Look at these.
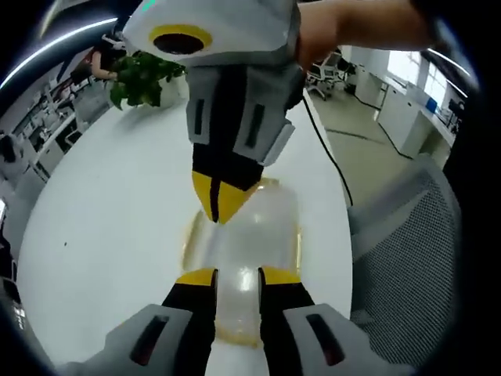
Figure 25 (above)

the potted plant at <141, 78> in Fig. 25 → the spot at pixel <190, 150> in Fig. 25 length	32.9 centimetres
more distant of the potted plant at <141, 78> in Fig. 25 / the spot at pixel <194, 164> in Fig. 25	the potted plant at <141, 78> in Fig. 25
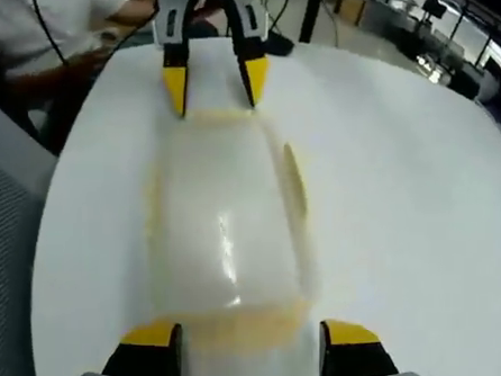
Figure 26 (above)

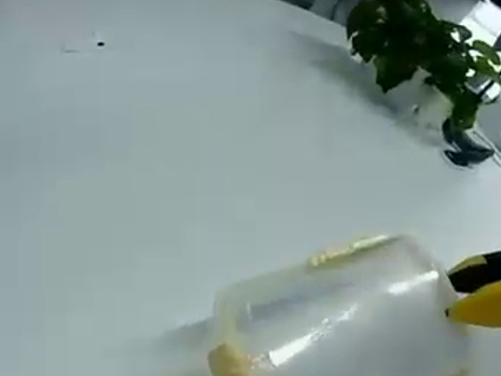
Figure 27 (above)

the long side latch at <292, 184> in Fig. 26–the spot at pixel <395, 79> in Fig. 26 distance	40.8 centimetres
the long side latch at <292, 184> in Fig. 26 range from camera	19.9 centimetres
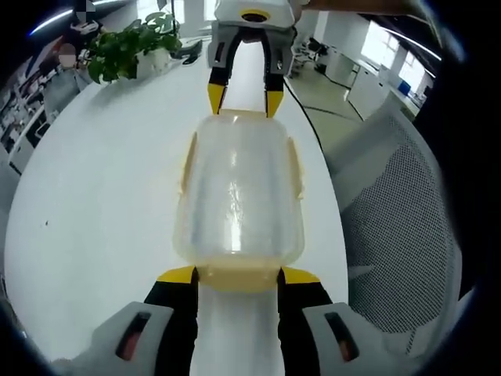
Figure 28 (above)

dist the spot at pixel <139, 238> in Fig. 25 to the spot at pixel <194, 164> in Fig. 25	20.0 centimetres
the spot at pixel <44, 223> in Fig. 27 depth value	18.2 centimetres
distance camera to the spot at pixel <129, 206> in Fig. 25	27.0 centimetres
